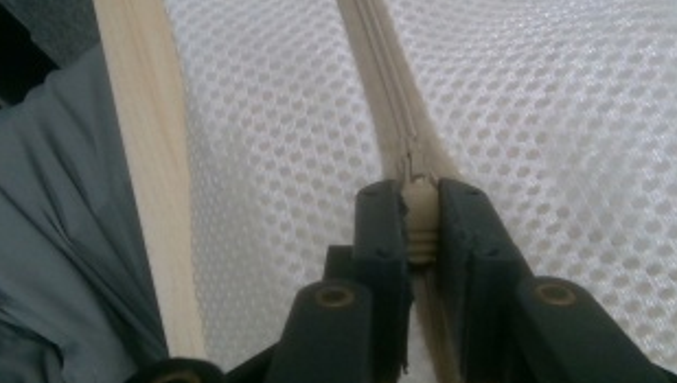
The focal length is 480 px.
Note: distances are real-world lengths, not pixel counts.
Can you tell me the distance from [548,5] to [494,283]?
0.10 metres

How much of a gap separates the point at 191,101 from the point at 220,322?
0.201 ft

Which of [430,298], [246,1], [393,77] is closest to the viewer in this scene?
[430,298]

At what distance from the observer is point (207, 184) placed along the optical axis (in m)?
0.13

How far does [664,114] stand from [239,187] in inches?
4.40

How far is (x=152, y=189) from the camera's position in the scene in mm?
174

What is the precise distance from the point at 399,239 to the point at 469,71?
66 mm

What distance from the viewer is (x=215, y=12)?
5.66 inches

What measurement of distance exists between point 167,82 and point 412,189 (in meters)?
0.12

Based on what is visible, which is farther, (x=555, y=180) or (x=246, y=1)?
(x=246, y=1)

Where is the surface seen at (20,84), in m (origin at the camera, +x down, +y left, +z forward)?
(-0.087, 0.258, 0.405)

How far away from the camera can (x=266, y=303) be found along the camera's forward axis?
115 millimetres

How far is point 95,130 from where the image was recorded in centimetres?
24.4

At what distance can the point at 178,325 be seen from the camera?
0.16 meters

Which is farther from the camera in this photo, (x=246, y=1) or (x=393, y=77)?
(x=246, y=1)

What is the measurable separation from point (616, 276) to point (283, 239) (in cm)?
7.4

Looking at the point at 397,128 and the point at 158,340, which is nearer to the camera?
the point at 397,128

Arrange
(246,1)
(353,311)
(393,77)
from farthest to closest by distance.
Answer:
(246,1) → (393,77) → (353,311)

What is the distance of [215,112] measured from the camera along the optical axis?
5.05 inches

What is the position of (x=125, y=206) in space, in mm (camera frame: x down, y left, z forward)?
(7, 103, 240)

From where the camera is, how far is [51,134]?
24.9 cm

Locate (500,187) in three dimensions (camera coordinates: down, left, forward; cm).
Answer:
(-0.1, -3.9, 11.1)

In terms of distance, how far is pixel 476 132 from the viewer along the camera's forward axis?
11.6 centimetres
